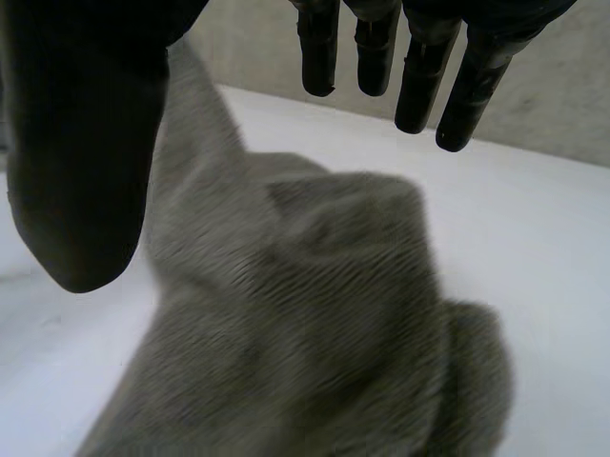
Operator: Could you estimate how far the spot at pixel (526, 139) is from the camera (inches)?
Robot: That's 25.5 inches.
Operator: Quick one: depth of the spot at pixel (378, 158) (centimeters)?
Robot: Around 59.0 centimeters.
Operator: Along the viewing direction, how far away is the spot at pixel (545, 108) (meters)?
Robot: About 0.618 meters.
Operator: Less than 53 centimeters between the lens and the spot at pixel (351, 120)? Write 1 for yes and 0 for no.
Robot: 0
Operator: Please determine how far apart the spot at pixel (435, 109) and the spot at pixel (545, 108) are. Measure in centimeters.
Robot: It comes to 17.7 centimeters.
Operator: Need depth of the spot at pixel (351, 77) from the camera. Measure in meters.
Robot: 0.756 meters, roughly.
